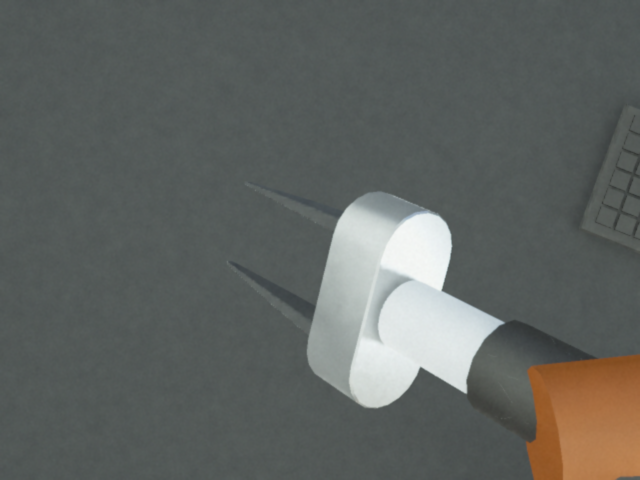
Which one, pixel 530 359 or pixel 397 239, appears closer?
pixel 530 359

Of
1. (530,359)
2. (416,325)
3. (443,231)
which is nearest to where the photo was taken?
(530,359)

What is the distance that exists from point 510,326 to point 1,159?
0.60m

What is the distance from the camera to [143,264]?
2.800ft

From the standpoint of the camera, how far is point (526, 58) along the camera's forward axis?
2.891 feet

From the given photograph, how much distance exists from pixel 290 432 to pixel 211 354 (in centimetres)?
10.3

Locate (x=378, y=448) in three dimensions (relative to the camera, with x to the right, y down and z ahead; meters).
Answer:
(0.054, 0.192, 0.831)

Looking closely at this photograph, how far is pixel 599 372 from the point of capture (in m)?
0.39

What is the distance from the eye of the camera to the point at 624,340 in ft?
2.77

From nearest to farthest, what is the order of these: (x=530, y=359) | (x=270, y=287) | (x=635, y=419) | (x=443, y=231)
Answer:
(x=635, y=419) → (x=530, y=359) → (x=443, y=231) → (x=270, y=287)

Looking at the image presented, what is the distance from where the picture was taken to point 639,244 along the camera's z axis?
33.16 inches

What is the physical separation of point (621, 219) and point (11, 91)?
59.6 cm

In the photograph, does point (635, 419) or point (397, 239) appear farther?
point (397, 239)

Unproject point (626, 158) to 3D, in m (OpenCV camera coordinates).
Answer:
(0.289, -0.077, 0.850)

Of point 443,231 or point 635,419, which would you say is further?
point 443,231

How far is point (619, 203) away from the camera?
2.771ft

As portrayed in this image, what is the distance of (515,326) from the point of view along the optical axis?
0.44 meters

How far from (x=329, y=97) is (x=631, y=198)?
11.86 inches

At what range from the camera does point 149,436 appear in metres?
0.83

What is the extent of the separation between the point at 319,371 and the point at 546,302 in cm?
39.1

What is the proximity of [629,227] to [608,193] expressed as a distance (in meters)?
0.04

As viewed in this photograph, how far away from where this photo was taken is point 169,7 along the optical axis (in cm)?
88.8

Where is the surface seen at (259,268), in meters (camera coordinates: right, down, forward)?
(-0.057, 0.027, 0.853)
